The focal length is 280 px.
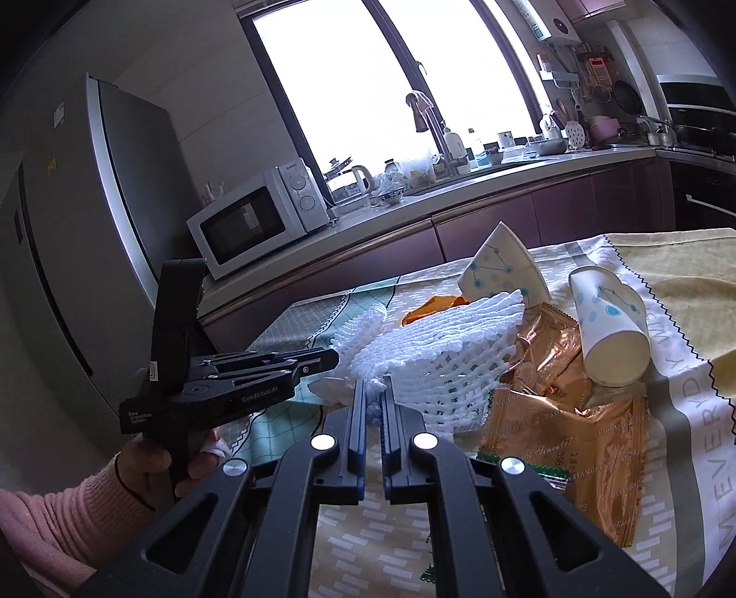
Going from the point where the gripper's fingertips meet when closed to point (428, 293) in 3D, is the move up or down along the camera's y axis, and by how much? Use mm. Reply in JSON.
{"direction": "up", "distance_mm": 72}

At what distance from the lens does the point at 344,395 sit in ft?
0.759

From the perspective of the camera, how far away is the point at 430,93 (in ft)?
3.593

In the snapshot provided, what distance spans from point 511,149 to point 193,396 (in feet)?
5.070

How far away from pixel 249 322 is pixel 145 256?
38.4 centimetres

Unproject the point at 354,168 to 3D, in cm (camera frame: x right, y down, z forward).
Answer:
(-6.1, -61.3, 103.4)

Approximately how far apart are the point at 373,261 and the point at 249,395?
0.609m

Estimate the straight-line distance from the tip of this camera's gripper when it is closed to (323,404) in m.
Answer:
0.138

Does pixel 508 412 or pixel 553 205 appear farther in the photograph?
pixel 553 205

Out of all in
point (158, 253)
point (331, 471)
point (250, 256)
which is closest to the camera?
point (331, 471)

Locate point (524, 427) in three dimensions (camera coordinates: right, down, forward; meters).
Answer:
(0.087, 0.061, 0.133)

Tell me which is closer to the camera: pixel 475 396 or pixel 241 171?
pixel 475 396

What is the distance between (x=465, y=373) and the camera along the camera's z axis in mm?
142

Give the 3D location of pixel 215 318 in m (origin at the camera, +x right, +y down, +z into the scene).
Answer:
(-0.442, -0.002, 0.730)

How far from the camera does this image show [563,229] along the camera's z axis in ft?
2.468

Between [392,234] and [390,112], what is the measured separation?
91.8 cm

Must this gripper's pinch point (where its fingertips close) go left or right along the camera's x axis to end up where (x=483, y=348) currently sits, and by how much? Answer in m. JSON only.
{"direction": "right", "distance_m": 0.060}

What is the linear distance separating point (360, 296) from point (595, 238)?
395mm

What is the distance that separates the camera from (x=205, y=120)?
910 mm

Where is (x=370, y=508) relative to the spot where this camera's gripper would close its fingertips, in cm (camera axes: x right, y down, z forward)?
(0.0, 8.7, 2.5)

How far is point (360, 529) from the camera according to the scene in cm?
14.2

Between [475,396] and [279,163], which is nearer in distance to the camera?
[475,396]

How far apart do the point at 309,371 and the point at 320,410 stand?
2.03 inches

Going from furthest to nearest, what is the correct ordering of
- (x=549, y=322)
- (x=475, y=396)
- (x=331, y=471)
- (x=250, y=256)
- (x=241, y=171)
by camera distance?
(x=241, y=171)
(x=250, y=256)
(x=549, y=322)
(x=475, y=396)
(x=331, y=471)

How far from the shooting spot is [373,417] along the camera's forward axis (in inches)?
4.64

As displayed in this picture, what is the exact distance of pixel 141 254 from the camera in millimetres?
591

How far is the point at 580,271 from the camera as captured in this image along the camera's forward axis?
18.0cm
